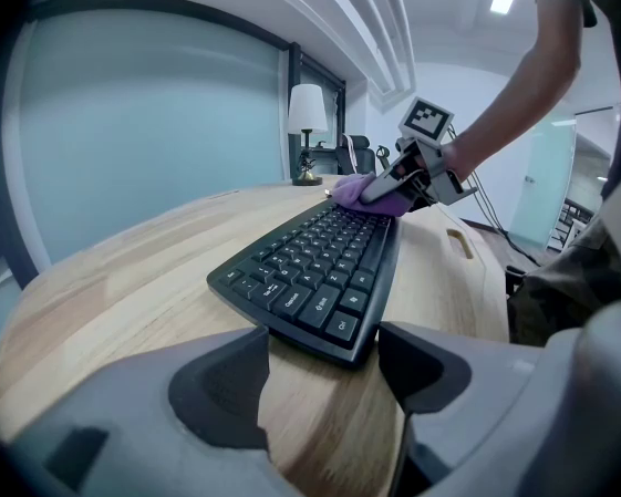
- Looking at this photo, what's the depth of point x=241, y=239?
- Approx. 24.2 cm
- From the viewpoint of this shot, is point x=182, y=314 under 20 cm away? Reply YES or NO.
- YES
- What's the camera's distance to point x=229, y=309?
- Approx. 13.0 cm
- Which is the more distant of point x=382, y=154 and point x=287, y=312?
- Point x=382, y=154
